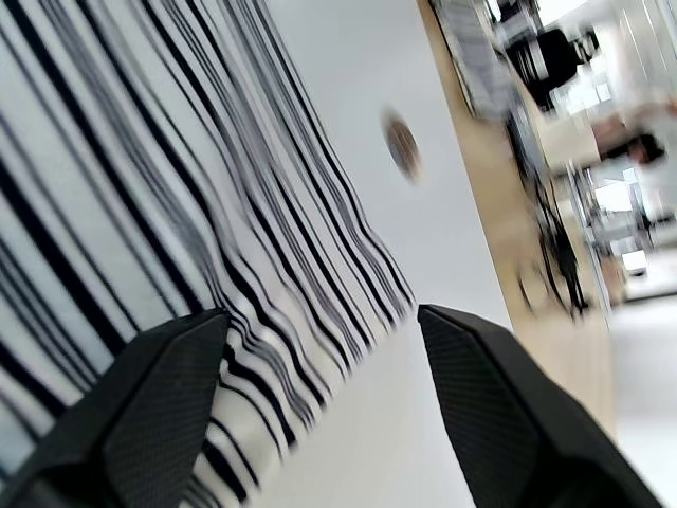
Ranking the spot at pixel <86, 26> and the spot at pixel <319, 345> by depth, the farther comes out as the spot at pixel <319, 345>.
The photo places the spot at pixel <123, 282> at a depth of 7.7 cm.
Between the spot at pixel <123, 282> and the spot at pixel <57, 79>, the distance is 4.9 cm.
